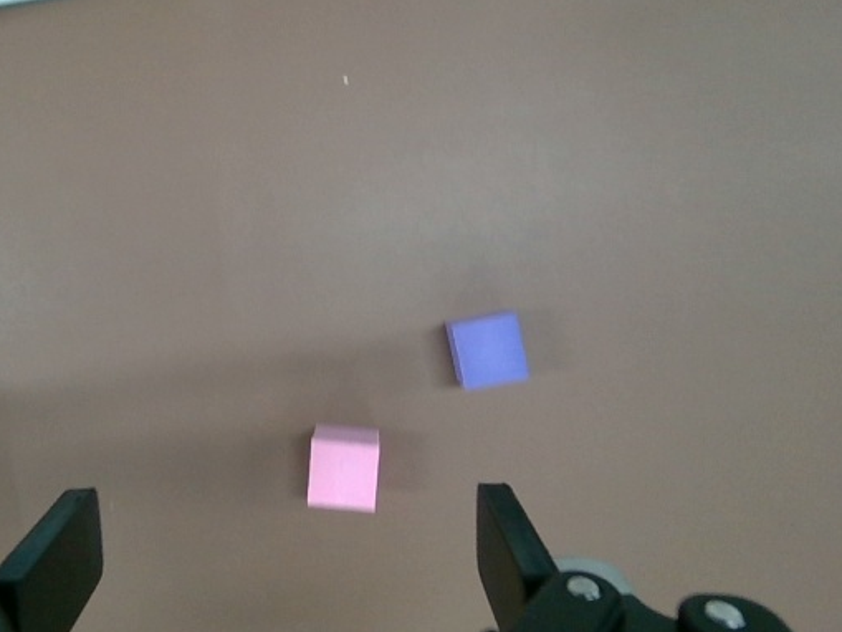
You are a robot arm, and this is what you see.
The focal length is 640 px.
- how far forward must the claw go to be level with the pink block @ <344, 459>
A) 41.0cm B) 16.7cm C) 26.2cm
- A
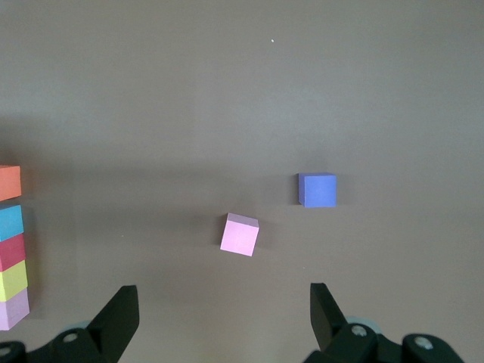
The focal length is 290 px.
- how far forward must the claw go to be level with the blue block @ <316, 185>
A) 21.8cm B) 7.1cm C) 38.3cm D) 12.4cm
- C
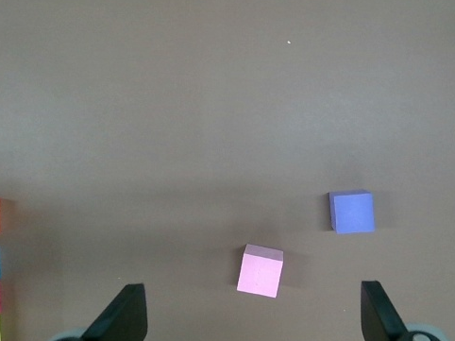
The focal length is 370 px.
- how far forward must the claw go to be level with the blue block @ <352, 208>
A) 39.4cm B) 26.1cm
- A
